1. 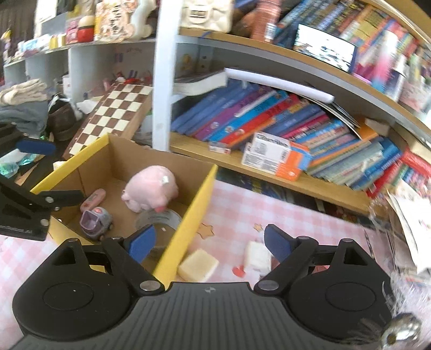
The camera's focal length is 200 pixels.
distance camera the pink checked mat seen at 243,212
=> 42.1 centimetres
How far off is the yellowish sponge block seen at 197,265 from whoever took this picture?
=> 28.1 centimetres
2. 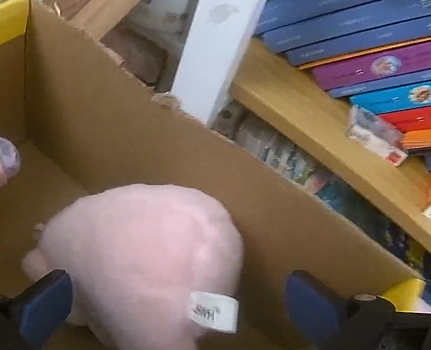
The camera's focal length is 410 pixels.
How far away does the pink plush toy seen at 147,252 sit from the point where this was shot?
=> 14.1 centimetres
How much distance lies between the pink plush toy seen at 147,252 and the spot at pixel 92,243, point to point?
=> 2.3 centimetres
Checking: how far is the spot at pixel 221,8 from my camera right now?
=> 25.8 centimetres
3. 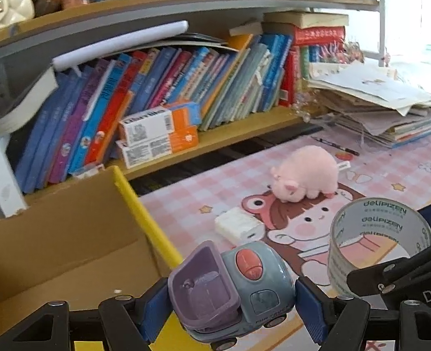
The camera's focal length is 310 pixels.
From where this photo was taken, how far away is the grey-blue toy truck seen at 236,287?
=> 12.2 centimetres
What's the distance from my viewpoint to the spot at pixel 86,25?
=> 48.1 centimetres
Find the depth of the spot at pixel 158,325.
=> 11.1 centimetres
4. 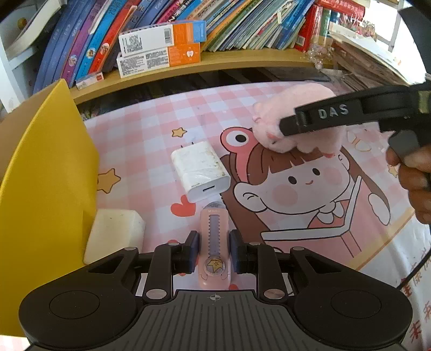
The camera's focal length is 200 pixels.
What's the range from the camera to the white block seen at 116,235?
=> 14.1 centimetres
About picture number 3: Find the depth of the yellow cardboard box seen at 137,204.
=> 28.1 centimetres
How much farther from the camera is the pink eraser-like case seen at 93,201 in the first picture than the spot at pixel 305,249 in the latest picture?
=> 26.2 centimetres
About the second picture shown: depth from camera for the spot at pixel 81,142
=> 22.7 centimetres
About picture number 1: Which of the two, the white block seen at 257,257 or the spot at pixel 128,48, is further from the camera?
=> the spot at pixel 128,48
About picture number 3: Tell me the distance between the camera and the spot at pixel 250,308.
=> 12.1 centimetres
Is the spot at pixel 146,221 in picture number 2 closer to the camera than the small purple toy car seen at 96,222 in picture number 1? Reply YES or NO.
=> YES
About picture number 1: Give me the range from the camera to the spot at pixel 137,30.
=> 33.2 centimetres
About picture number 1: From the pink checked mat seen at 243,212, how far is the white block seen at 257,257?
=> 12.8 centimetres
